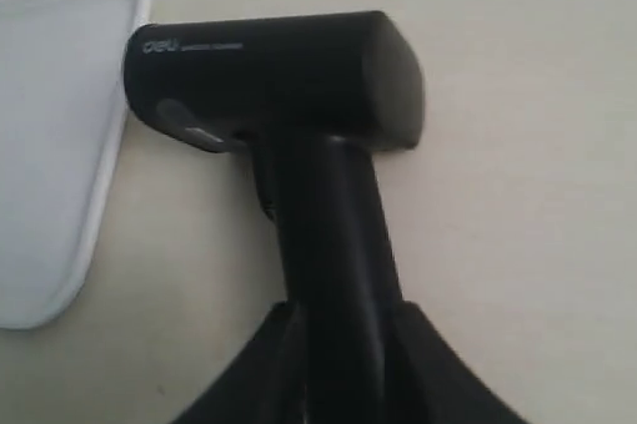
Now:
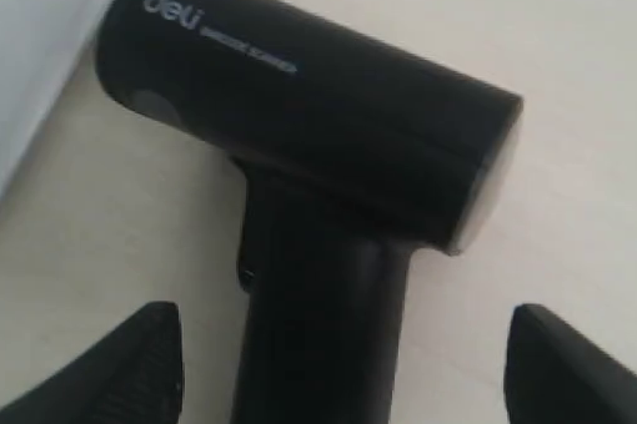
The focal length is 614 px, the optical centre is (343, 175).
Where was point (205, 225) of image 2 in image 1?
[237, 214]
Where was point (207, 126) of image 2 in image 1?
[204, 107]
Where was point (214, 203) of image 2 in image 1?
[239, 198]
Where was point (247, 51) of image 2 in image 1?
[211, 48]
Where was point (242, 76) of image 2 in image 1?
[213, 63]
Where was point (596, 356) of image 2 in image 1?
on the gripper
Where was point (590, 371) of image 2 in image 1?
on the gripper
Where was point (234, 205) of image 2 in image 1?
[253, 192]
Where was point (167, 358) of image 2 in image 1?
on the gripper
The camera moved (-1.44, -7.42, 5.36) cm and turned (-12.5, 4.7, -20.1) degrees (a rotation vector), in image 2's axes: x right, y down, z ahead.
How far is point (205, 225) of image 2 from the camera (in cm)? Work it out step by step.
In image 1: (237, 214)
Lens distortion: small
Without the rotation = (237, 214) rotated by (12.5, -4.7, 20.1) degrees = (199, 32)
Disparity in y = 32 - 225 = -193 px
Pixels from centre = 32 - 175 = -143 px
Depth = (focal length · move down - pixels from centre · move ahead) / disparity = (614 · (-7.42) - (-143) · 5.36) / (-193) = (-4555.88 - (-766.48)) / (-193) = -3789.4 / (-193) = 19.6 cm
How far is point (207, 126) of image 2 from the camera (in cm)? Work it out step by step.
In image 1: (204, 107)
Lens distortion: small
Without the rotation = (204, 107) rotated by (12.5, -4.7, 20.1) degrees = (200, -92)
Disparity in y = -92 - 126 = -218 px
Pixels from centre = -92 - 175 = -267 px
Depth = (focal length · move down - pixels from centre · move ahead) / disparity = (614 · (-7.42) - (-267) · 5.36) / (-218) = (-4555.88 - (-1431.12)) / (-218) = -3124.76 / (-218) = 14.3 cm
